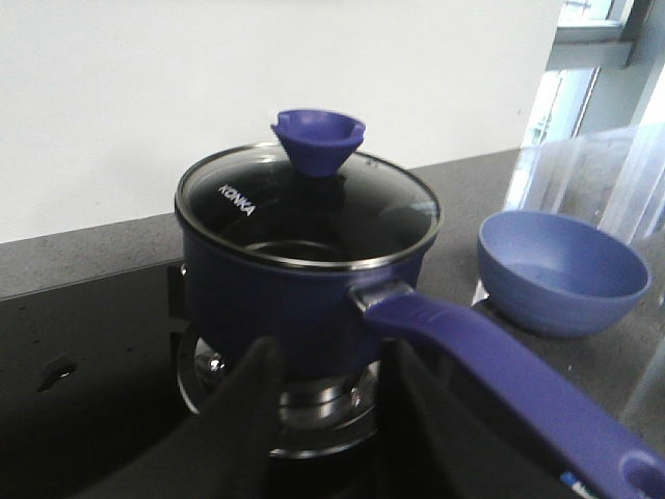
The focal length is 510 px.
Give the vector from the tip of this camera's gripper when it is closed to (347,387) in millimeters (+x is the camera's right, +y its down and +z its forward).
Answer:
(11, 78, 245)

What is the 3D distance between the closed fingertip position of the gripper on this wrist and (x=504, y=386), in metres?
0.09

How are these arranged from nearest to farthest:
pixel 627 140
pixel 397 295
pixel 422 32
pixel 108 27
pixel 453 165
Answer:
pixel 397 295 < pixel 108 27 < pixel 422 32 < pixel 453 165 < pixel 627 140

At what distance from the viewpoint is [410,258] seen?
284 millimetres

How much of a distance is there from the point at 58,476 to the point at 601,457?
29.8cm

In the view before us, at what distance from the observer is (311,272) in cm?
26.2

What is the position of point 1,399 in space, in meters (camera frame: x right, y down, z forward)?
(-0.223, 0.115, 0.348)

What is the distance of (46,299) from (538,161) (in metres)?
0.73

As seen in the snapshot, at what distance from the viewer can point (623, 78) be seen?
1523mm

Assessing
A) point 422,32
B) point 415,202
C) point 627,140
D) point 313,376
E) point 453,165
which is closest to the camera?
point 313,376

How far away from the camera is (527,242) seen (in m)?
0.51

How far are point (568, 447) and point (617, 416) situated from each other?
298mm

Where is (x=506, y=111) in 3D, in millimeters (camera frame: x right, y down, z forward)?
(276, -187, 820)

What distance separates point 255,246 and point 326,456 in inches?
6.04

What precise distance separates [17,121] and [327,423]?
36.5 centimetres

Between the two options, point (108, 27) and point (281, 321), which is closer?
point (281, 321)

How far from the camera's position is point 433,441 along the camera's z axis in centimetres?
7.4

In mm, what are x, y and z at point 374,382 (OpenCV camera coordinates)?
(30, 112, 375)

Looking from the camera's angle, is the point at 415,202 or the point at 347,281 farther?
the point at 415,202

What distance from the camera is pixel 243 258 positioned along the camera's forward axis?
26.8cm

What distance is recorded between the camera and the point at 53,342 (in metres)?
0.40

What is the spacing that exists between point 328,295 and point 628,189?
69.7 cm

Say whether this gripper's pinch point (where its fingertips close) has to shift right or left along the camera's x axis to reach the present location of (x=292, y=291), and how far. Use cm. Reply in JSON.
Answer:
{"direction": "left", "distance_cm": 2.1}

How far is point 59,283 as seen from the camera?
0.46 metres

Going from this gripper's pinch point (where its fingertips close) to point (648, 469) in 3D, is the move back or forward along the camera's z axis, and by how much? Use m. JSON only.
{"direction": "forward", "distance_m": 0.040}

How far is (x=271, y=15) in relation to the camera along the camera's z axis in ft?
1.73

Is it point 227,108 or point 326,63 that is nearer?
point 227,108
